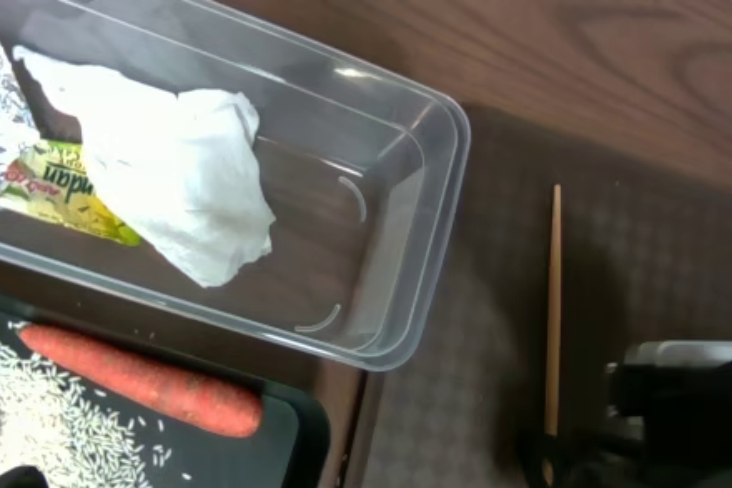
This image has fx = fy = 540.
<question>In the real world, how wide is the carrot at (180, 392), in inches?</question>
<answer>0.9 in</answer>
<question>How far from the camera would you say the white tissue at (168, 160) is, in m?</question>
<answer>0.291 m</answer>
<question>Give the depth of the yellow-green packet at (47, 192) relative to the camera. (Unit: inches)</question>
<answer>11.4 in</answer>
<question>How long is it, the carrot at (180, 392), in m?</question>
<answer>0.134 m</answer>
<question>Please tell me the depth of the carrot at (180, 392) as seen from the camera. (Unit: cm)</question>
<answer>28.3 cm</answer>
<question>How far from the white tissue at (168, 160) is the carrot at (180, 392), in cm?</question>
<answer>12.4 cm</answer>
